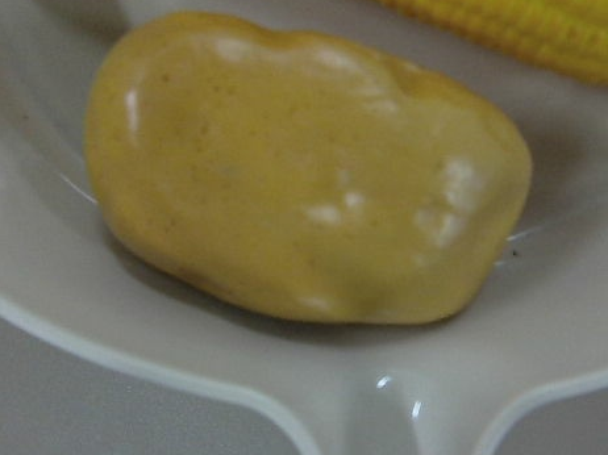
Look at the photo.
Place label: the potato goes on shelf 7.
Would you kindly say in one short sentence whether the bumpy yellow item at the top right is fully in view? No, it is cut off by the edge of the photo.
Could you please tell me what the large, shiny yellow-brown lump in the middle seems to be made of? Smooth, glossy plastic
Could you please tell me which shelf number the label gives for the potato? Shelf 7
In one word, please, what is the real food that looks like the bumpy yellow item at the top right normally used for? Eating
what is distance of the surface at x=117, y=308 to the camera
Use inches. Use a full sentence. The picture puts the surface at x=117, y=308 at a depth of 5.1 in.
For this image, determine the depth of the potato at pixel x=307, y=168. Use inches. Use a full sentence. The potato at pixel x=307, y=168 appears at a camera distance of 5.5 in.
